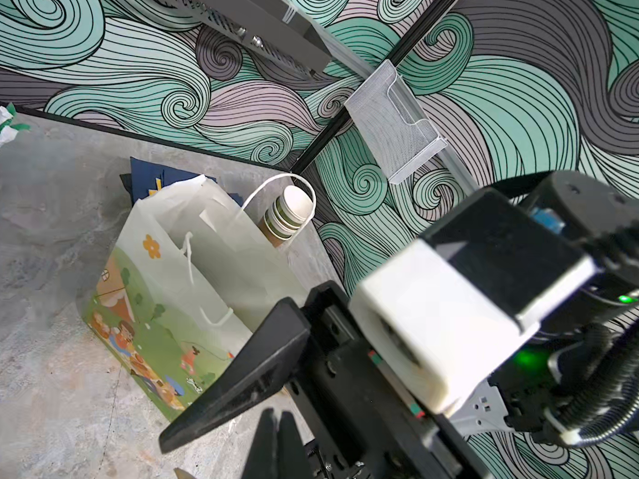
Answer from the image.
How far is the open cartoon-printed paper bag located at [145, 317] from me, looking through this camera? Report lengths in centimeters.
The depth is 34.6 centimeters.
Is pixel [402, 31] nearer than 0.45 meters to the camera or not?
No.
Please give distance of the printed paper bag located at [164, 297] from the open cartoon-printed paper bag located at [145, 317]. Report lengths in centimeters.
approx 5.7 centimeters
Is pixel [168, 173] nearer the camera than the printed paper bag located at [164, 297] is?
No.
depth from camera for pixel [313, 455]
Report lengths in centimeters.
Around 18.4 centimeters.
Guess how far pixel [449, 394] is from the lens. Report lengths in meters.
0.076 meters.
